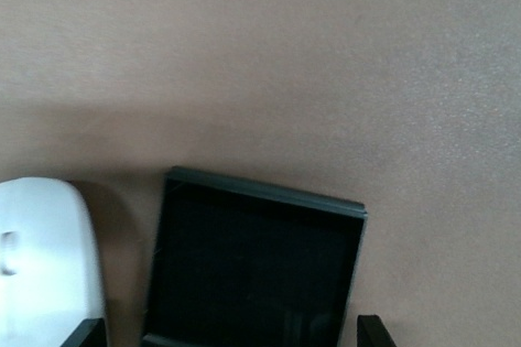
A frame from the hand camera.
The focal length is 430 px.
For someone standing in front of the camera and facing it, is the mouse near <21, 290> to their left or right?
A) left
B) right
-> B
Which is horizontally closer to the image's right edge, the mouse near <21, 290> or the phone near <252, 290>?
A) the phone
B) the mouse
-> A
